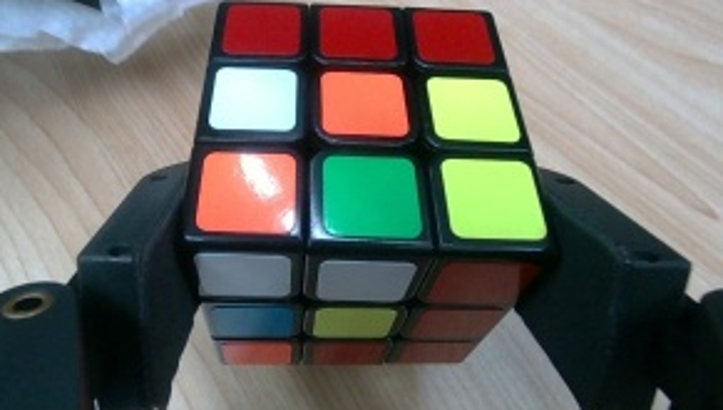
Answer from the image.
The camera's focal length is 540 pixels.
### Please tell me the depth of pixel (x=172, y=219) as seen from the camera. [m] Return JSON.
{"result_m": 0.071}

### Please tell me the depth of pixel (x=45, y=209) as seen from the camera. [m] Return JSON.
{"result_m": 0.171}

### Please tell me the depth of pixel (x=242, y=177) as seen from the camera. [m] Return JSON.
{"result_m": 0.073}

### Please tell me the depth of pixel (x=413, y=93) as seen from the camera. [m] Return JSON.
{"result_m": 0.085}

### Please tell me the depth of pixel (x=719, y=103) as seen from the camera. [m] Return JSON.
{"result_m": 0.213}

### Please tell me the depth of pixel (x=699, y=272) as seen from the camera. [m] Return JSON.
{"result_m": 0.174}

